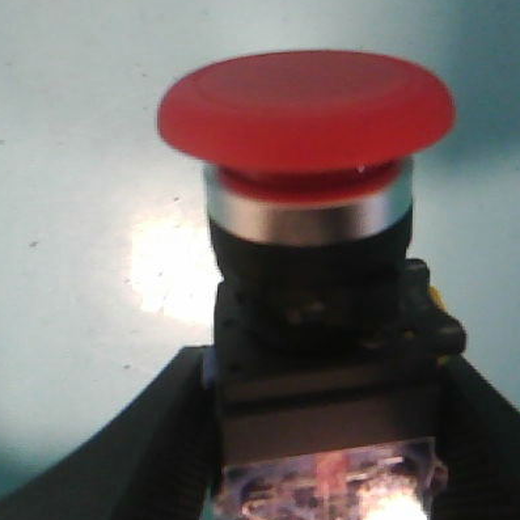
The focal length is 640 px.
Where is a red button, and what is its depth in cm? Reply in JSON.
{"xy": [290, 110], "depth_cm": 7.4}
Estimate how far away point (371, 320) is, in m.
0.085
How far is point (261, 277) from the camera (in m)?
0.081
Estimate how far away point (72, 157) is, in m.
0.182
